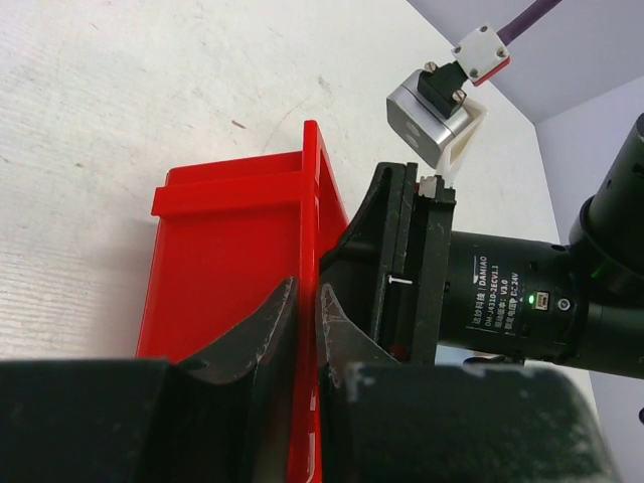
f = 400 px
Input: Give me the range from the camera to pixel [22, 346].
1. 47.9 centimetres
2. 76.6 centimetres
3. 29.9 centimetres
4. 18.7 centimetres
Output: 4
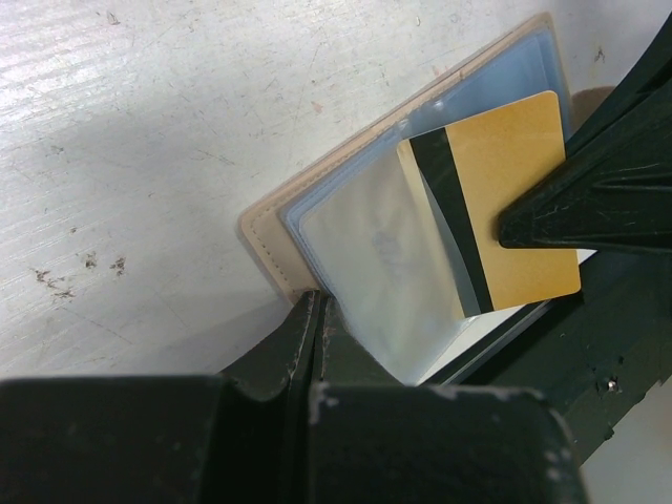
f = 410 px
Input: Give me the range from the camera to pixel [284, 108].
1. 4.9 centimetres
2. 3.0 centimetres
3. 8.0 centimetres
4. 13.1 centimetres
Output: 4
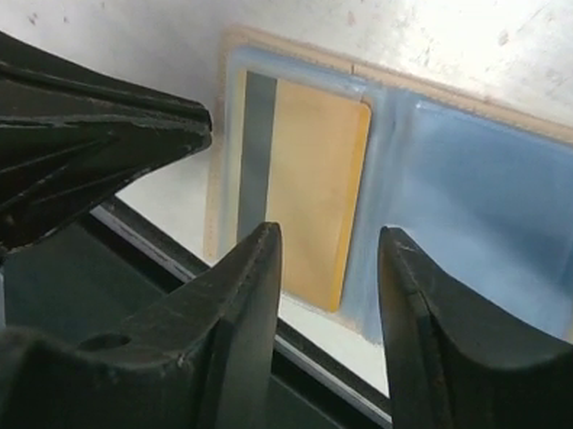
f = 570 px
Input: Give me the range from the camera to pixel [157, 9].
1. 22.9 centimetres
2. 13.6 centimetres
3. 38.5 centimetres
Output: 1
